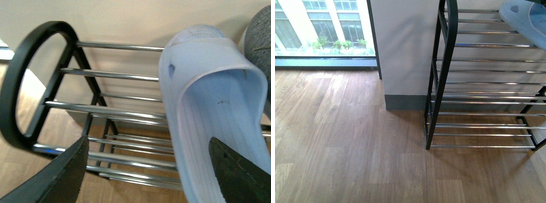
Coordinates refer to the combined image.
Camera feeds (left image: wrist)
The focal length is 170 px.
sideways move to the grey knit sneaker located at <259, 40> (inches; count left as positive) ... -5.2
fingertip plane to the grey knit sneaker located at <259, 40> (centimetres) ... 12.3
